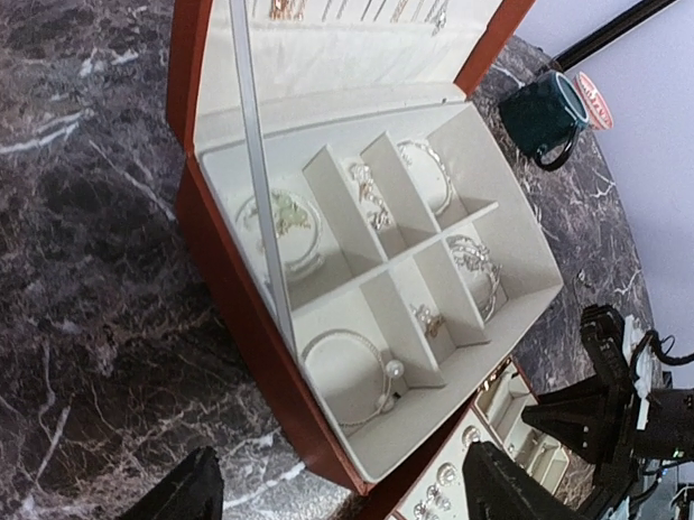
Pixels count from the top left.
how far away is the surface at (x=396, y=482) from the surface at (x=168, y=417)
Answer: Close to 14.0 centimeters.
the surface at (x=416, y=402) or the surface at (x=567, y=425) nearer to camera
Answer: The surface at (x=416, y=402).
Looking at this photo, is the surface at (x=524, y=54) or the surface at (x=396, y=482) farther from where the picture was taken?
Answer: I think the surface at (x=524, y=54).
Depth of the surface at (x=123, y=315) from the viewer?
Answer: About 17.3 centimeters from the camera.
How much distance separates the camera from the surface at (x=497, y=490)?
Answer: The surface at (x=497, y=490) sits about 7.0 centimeters away.
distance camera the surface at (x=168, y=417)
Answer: 17.0 centimeters from the camera.
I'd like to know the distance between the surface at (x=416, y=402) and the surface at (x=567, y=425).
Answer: roughly 15.8 centimeters
